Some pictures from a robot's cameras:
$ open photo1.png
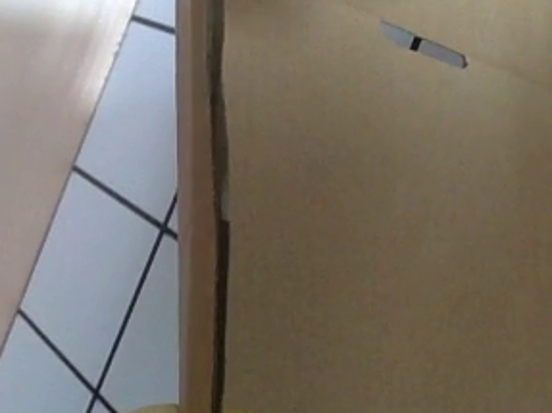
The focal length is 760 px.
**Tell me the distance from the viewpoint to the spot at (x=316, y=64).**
15.1 cm

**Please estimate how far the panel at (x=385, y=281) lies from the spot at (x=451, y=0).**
7.0 cm

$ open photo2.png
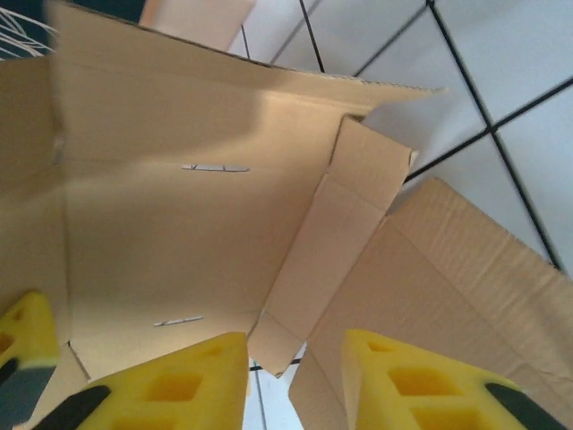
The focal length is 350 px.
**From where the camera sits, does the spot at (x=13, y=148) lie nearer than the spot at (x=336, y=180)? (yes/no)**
yes

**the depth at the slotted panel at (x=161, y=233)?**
20.9 cm

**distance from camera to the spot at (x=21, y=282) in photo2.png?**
16.8 cm

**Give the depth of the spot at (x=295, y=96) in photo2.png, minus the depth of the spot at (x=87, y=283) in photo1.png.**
-26.3 cm

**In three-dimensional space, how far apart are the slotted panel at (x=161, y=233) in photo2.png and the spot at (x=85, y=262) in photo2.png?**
4.4 cm

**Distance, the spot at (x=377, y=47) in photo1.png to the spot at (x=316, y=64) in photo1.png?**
2.0 cm

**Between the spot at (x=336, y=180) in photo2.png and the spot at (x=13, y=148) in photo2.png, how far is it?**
16.3 cm

